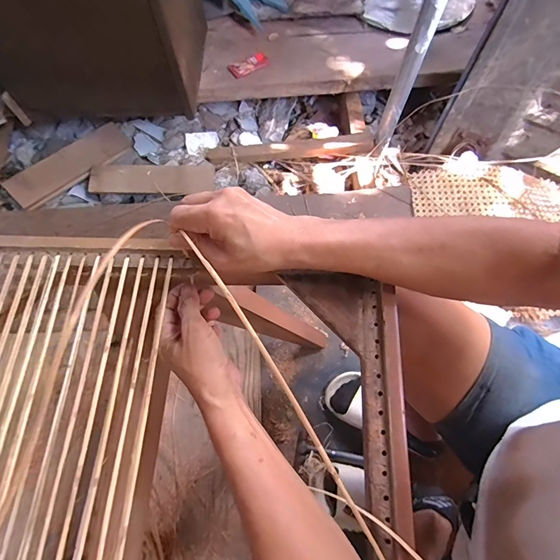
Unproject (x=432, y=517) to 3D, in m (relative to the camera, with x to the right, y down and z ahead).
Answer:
(0.253, 0.393, 0.572)

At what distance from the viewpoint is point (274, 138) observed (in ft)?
4.010

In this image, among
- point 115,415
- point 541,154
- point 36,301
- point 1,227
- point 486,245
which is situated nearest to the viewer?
point 486,245

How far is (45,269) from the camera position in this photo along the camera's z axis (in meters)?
0.379

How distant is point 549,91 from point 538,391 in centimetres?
93.8

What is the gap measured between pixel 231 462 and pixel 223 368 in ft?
0.278

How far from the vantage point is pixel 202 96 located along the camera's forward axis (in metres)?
1.140

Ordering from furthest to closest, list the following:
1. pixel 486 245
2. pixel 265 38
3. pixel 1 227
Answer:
pixel 265 38 → pixel 1 227 → pixel 486 245

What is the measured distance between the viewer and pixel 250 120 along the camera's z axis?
4.257 ft

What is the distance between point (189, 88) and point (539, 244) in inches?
39.99

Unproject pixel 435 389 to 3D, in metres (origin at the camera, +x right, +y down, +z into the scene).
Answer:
(0.177, 0.124, 0.392)

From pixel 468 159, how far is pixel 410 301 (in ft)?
2.585

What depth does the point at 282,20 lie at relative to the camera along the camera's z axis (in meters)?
1.261

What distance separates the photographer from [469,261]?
294 mm

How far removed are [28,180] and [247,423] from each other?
1.145 metres

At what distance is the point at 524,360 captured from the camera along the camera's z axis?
1.330ft

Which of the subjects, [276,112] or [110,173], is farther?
[276,112]

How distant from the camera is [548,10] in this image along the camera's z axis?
86.2cm

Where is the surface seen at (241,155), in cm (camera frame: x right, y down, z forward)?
(-12.7, -41.4, 114.8)

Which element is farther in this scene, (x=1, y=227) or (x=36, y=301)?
(x=1, y=227)

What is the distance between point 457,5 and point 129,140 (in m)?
1.275

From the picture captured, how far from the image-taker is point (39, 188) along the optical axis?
1.080 m

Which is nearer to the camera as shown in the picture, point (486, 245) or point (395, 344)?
point (486, 245)
